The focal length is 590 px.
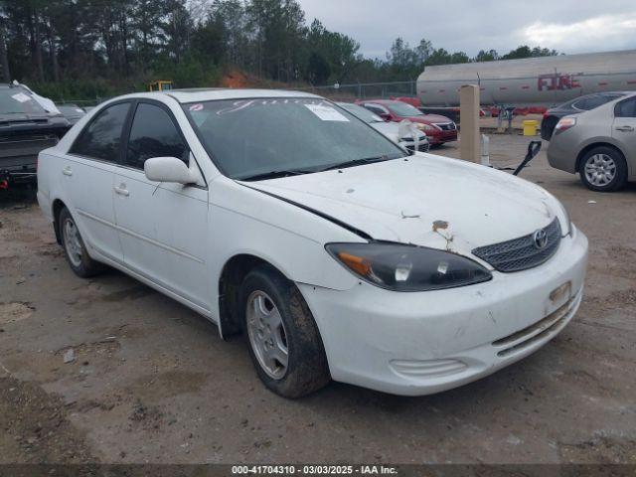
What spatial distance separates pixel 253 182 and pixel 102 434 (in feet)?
5.12

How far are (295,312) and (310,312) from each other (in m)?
0.08

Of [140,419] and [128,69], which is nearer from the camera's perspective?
[140,419]

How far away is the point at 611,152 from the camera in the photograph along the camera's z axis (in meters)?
8.53

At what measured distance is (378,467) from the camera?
2.65 metres

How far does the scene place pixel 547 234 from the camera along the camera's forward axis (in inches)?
124

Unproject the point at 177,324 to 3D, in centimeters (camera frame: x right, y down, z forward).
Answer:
(-104, 63, 439)

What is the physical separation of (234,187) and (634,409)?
240cm

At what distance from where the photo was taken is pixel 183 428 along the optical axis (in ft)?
9.96

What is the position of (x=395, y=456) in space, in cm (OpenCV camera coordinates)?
(35, 100, 272)

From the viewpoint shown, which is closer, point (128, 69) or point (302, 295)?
point (302, 295)

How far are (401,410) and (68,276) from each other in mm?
3876

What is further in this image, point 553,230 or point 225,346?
point 225,346

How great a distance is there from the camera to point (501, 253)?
286cm

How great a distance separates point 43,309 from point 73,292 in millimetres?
390

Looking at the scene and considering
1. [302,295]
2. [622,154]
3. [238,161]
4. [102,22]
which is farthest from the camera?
[102,22]

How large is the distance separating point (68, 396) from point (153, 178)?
1355 millimetres

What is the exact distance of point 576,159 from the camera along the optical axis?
352 inches

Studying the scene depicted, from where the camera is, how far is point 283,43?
70500 mm

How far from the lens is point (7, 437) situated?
304 centimetres

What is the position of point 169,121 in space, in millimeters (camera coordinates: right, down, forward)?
(-1000, -786, 4000)

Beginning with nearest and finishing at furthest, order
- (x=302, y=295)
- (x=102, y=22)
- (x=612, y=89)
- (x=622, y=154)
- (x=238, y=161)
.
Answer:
1. (x=302, y=295)
2. (x=238, y=161)
3. (x=622, y=154)
4. (x=612, y=89)
5. (x=102, y=22)

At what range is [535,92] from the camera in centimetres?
2638
